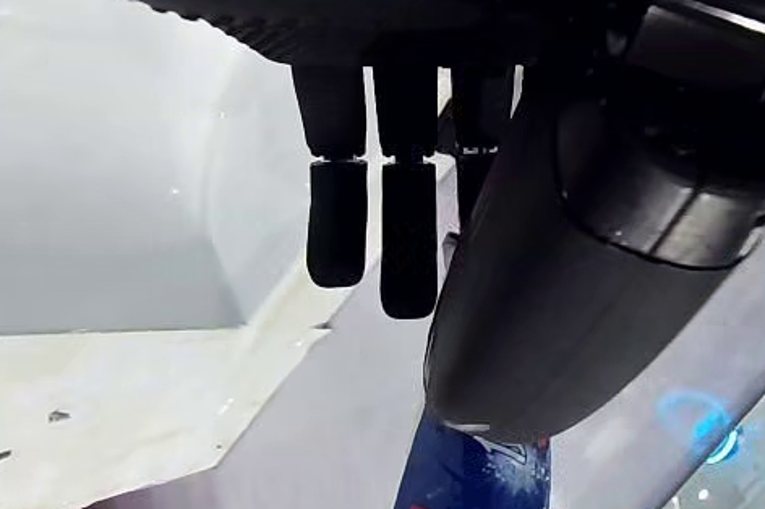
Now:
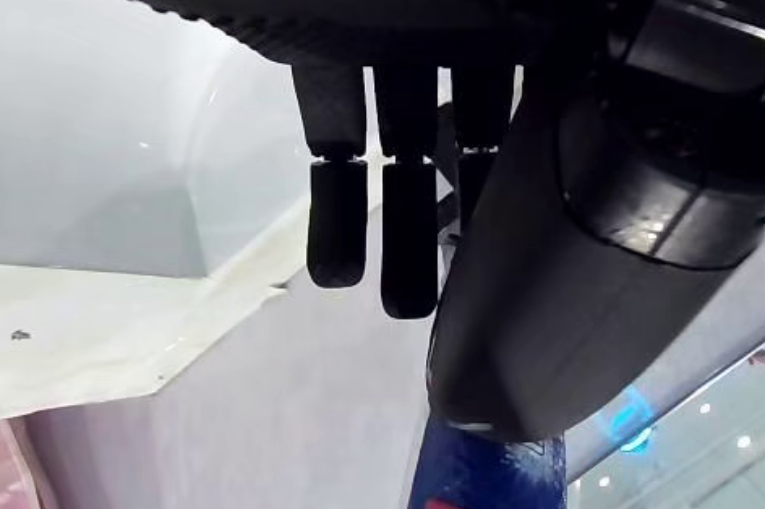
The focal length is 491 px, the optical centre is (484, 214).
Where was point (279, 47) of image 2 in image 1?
on the gripper
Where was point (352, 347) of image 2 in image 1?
[404, 385]
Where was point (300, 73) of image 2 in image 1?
on the gripper
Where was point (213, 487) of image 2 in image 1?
out of view
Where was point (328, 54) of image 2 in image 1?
on the gripper
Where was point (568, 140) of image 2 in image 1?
on the gripper
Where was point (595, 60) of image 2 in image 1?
on the gripper
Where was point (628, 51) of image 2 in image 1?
on the gripper
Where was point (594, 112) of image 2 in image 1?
on the gripper
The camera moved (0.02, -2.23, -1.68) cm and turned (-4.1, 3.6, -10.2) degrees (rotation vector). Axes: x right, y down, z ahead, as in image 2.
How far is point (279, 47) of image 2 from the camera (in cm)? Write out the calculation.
Match in image 1: it moves with the camera, so can't triangulate
Estimated depth ≈ 7.9 cm
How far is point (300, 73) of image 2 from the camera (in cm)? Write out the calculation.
Match in image 1: it moves with the camera, so can't triangulate
Estimated depth ≈ 11.2 cm
